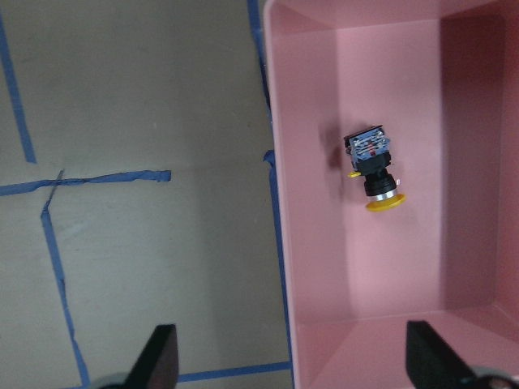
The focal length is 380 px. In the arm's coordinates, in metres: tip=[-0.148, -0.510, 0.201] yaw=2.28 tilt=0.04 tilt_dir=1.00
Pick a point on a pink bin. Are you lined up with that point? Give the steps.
Pink bin: at (312, 243)
Where the gripper would land: (271, 220)
Gap right in the image ≈ 0.042 m
Gap up in the image ≈ -0.027 m
Image right, in the arm's axes = (cos(yaw), sin(yaw)) = (cos(2.28), sin(2.28)) = (-0.651, 0.759)
Image up, in the arm's axes = (-sin(yaw), cos(yaw)) = (-0.759, -0.651)
Move = gap right × image right + gap up × image up = 0.042 × (-0.651, 0.759) + (-0.027) × (-0.759, -0.651) = (-0.007, 0.049) m
Goal = tip + move = (-0.148, -0.510) + (-0.007, 0.049) = (-0.155, -0.461) m
Distance to move = √((-0.007)² + 0.049²) = 0.049 m
Lined up (within 0.02 m)? 0.049 ≥ 0.02, so no
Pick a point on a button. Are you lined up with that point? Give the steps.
Button: at (375, 169)
Where the gripper would land: (271, 220)
Gap right in the image ≈ 0.095 m
Gap up in the image ≈ 0.052 m
Image right, in the arm's axes = (cos(yaw), sin(yaw)) = (cos(2.28), sin(2.28)) = (-0.651, 0.759)
Image up, in the arm's axes = (-sin(yaw), cos(yaw)) = (-0.759, -0.651)
Move = gap right × image right + gap up × image up = 0.095 × (-0.651, 0.759) + 0.052 × (-0.759, -0.651) = (-0.101, 0.038) m
Goal = tip + move = (-0.148, -0.510) + (-0.101, 0.038) = (-0.249, -0.472) m
Distance to move = √((-0.101)² + 0.038²) = 0.108 m
Lined up (within 0.02 m)? 0.108 ≥ 0.02, so no
